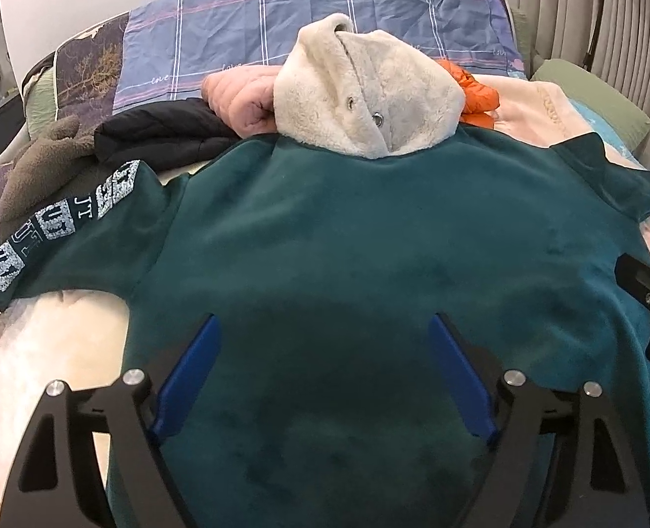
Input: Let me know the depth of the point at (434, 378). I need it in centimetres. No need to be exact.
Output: Approx. 18 centimetres.
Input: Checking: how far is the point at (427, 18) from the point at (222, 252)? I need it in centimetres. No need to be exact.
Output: Approx. 107 centimetres.
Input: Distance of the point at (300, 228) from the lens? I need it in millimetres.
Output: Approx. 269 millimetres.
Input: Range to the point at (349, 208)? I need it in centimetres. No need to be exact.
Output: Approx. 28 centimetres.
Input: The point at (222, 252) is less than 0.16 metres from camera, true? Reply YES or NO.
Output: NO.
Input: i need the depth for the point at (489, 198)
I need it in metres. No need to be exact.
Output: Approx. 0.27 metres.
